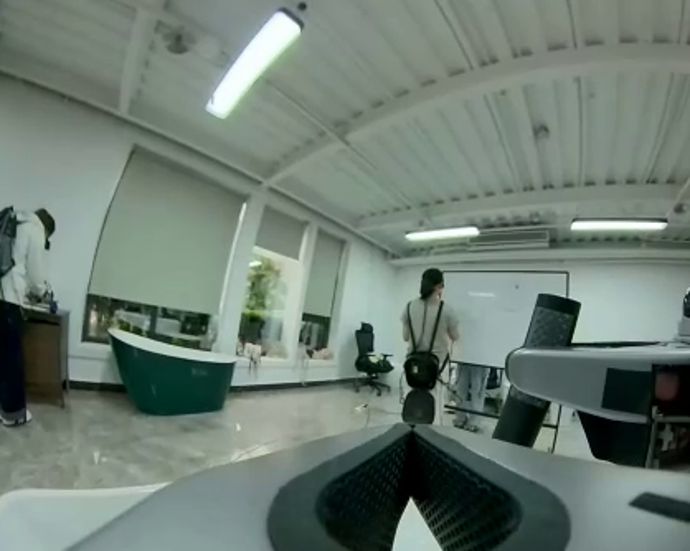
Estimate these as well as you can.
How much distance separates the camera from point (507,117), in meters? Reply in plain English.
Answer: Point (507,117) appears at a camera distance of 1.63m.
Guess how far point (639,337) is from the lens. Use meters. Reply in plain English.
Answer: Relative to the camera, point (639,337) sits at a depth of 1.90m.
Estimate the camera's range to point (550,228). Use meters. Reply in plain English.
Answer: The distance from the camera to point (550,228) is 2.85m.
